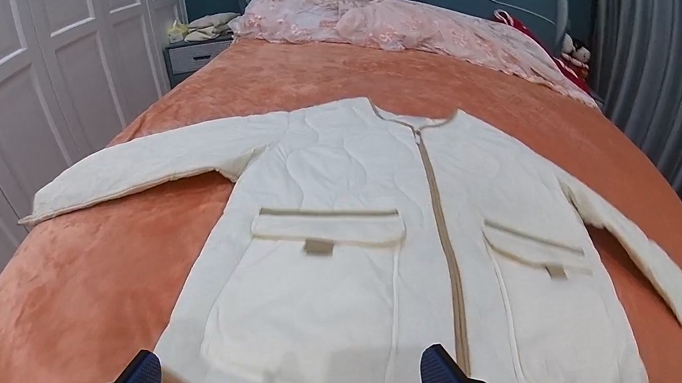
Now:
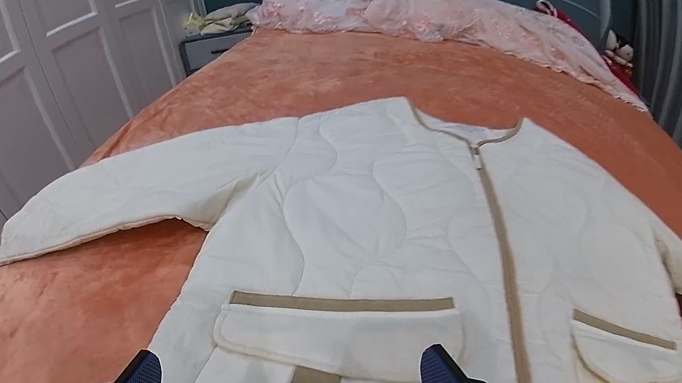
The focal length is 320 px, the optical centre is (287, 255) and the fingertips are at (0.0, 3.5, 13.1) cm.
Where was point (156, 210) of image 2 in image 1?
[201, 164]
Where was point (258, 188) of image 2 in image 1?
[268, 153]
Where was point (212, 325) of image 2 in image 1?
[249, 227]
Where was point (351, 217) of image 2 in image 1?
[330, 169]
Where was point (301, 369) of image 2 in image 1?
[309, 241]
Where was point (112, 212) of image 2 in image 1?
[157, 170]
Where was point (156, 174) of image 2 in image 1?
[190, 146]
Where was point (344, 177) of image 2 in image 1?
[324, 148]
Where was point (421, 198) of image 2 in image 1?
[376, 159]
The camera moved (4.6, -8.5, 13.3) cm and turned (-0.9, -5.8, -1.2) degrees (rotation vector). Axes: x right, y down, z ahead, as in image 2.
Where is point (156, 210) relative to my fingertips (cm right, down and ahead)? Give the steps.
In image 1: (201, 164)
Lens distortion: small
Without the rotation = (201, 164) rotated by (0.9, 5.8, 1.2) degrees = (237, 159)
Disparity in x = 237 - 156 = 81 px
Pixels from centre = 237 - 287 = -50 px
Depth = (focal length * move right - pixels from centre * move ahead) / disparity = (320 * 4.6 - (-50) * 13.3) / 81 = (1472 - (-665)) / 81 = 2137 / 81 = 26.4 cm
Right of the camera ≈ -11.6 cm
Down from the camera ≈ -3.9 cm
From the fingertips = (right, down, depth) - fingertips = (-11.6, -3.9, 26.4) - (0.0, 3.5, 13.1) = (-11.6, -7.4, 13.3) cm
Would closing now pinch that exact spot? no
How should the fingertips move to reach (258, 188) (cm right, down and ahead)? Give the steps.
In image 1: (268, 153)
Lens distortion: small
Without the rotation = (268, 153) rotated by (0.9, 5.8, 1.2) degrees = (303, 147)
Disparity in x = 303 - 258 = 45 px
Pixels from centre = 303 - 287 = 16 px
Depth = (focal length * move right - pixels from centre * move ahead) / disparity = (320 * 4.6 - 16 * 13.3) / 45 = (1472 - 212.8) / 45 = 1259.2 / 45 = 28.0 cm
Right of the camera ≈ -2.7 cm
Down from the camera ≈ -6.0 cm
From the fingertips = (right, down, depth) - fingertips = (-2.7, -6.0, 28.0) - (0.0, 3.5, 13.1) = (-2.7, -9.5, 14.9) cm
Would closing now pinch that exact spot? no
